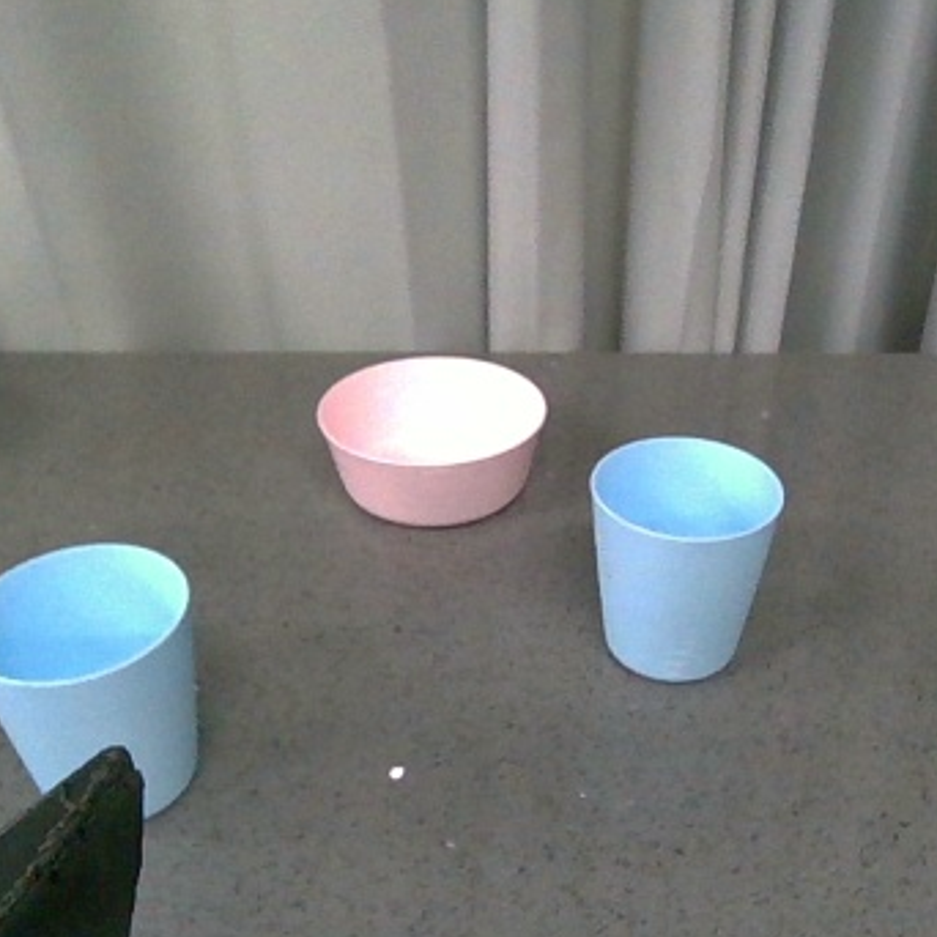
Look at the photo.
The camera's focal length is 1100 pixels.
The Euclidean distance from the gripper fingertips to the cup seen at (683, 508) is 15 in.
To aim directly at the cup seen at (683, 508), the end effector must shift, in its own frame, down.
